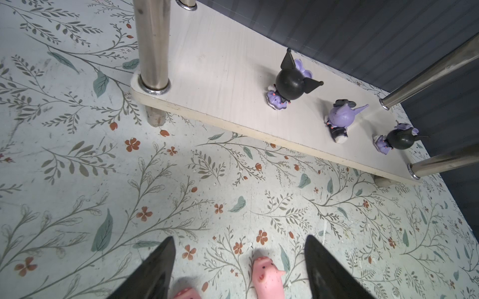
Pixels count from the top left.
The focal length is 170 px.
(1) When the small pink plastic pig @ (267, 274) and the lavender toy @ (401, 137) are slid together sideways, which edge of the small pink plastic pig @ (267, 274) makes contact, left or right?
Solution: right
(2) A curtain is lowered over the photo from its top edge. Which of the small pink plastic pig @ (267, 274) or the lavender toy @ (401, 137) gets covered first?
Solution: the lavender toy
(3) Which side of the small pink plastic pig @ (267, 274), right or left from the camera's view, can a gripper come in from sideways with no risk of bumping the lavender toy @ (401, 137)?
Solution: left
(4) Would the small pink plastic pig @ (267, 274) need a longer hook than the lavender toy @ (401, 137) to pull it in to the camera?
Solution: no
